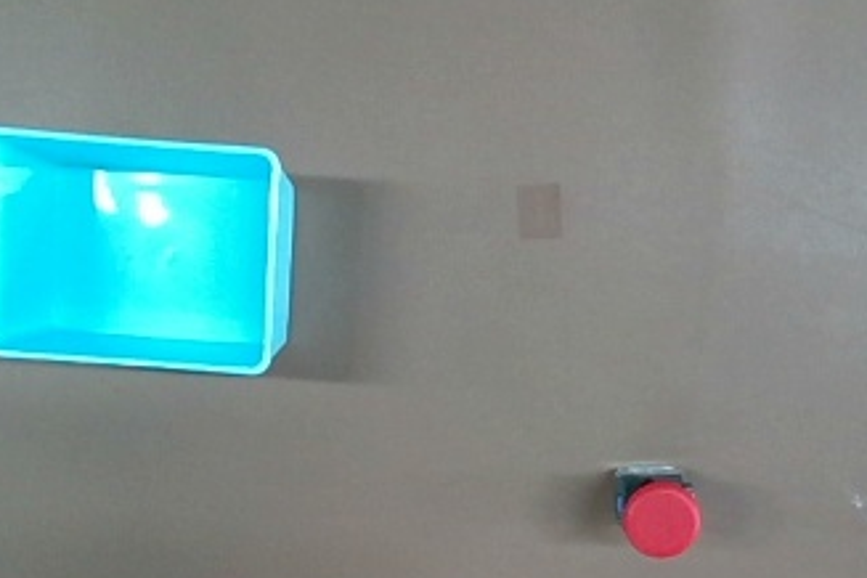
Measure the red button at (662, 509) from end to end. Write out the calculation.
Physical span ≈ 3.8 cm
Opposite edges: (662, 481), (662, 558)
Span in pixels = 558 - 481 = 77 px
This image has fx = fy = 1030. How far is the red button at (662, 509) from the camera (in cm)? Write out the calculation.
Distance = focal length * physical span / span in pixels = 1030 * 3.8 / 77 = 50.8 cm
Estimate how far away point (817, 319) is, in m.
0.58
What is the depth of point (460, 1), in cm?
55.1
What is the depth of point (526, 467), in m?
0.58
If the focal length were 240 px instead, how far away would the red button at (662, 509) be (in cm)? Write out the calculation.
Distance = focal length * physical span / span in pixels = 240 * 3.8 / 77 = 11.8 cm
